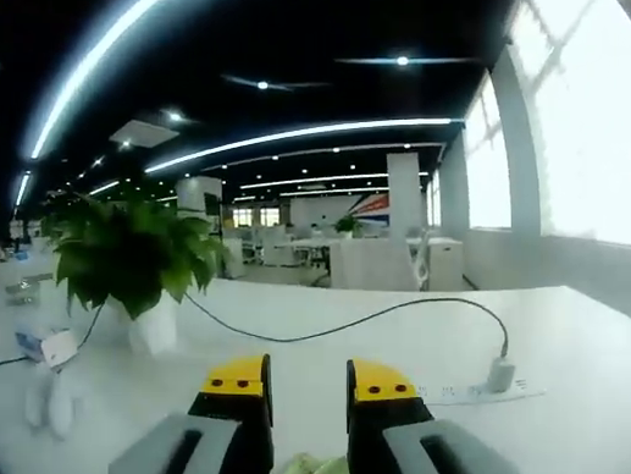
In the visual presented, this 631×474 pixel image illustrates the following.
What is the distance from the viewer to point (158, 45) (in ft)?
5.786

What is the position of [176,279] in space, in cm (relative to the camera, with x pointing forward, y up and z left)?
(38.9, -7.1, 23.5)

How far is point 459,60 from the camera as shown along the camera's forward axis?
2117 mm

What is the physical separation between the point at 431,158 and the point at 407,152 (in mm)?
586

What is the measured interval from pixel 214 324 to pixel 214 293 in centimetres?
33.1

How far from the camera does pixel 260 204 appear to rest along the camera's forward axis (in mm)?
4772

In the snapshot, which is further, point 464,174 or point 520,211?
point 464,174

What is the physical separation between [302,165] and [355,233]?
1802mm

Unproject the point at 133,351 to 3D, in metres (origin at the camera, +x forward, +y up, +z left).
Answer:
(0.396, -0.233, 0.373)

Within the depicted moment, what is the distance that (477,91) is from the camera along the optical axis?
2442mm

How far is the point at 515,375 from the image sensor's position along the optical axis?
28.0cm

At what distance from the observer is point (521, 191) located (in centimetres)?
166.8

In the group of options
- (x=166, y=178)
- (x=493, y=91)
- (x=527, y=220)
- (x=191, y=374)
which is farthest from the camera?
(x=166, y=178)

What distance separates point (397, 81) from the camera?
9.068 ft

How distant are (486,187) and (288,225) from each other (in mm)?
3337

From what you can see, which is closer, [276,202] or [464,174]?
[464,174]

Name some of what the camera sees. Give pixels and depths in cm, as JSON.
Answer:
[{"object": "white power strip", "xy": [471, 393], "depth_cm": 27.4}, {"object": "potted plant", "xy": [136, 259], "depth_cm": 35.0}]

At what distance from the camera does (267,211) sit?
474.8cm
